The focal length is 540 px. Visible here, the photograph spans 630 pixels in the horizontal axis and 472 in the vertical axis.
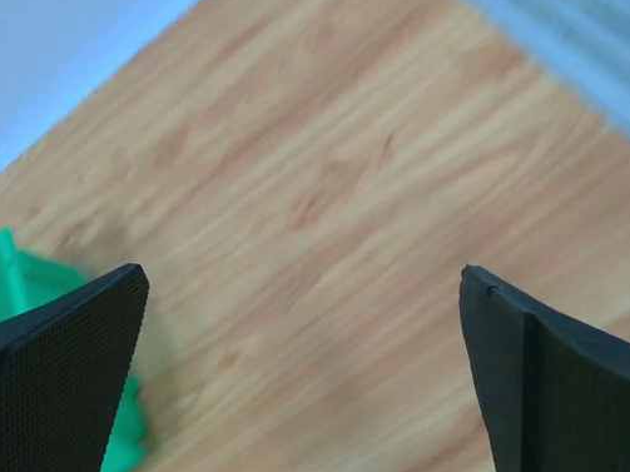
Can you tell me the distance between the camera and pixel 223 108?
0.44 meters

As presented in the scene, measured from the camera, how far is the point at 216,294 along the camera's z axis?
367 millimetres

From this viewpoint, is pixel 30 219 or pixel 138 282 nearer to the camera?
pixel 138 282

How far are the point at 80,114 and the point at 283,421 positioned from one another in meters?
0.38

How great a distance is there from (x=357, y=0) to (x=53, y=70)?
30.8 centimetres

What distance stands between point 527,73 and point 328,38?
0.16 metres

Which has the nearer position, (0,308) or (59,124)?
(0,308)

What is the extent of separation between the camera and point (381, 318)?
308 millimetres

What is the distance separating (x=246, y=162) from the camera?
1.319ft

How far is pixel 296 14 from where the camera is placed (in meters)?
0.44

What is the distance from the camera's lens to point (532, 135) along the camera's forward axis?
0.31m

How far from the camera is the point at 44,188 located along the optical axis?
50.8 centimetres

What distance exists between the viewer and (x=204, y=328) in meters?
0.36

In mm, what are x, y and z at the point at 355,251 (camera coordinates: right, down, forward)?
(25, 9, 332)

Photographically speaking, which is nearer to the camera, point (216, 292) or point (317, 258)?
point (317, 258)

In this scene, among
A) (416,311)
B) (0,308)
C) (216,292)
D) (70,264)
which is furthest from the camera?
(70,264)

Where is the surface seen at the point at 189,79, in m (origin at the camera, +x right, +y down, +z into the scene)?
(-0.111, -0.139, 0.473)

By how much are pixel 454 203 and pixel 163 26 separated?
0.36 meters

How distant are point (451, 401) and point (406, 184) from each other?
0.13 metres

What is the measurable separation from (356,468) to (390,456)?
1.9 centimetres

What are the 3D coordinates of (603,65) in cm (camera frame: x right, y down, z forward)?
(17.4, -10.3, 31.5)

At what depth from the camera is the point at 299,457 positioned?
0.980ft

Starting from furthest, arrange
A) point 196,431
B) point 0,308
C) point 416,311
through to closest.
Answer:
point 0,308 > point 196,431 > point 416,311
